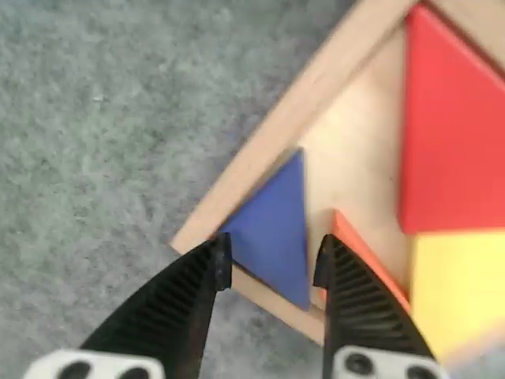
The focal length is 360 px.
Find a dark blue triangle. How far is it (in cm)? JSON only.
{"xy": [267, 229], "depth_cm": 13.3}
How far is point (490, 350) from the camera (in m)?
0.159
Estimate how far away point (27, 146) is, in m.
0.137
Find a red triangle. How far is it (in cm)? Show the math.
Position in the image: (453, 170)
Edges: (451, 30), (451, 228)
Span in pixels = 228 - 30 = 198 px
Physical span: about 6.1 cm
Depth = focal length * physical span / span in pixels = 360 * 6.1 / 198 = 11.1 cm
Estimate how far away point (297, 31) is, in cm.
10.8
